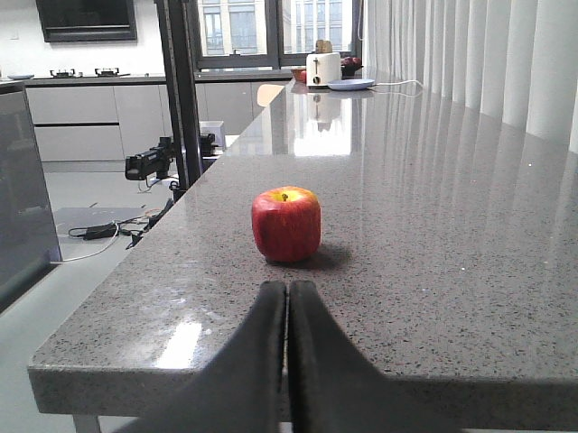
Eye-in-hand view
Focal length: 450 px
| width of the apple at (285, 224) in scene | 0.07 meters |
| deeper of the toaster at (324, 68) and the apple at (285, 224) | the toaster |
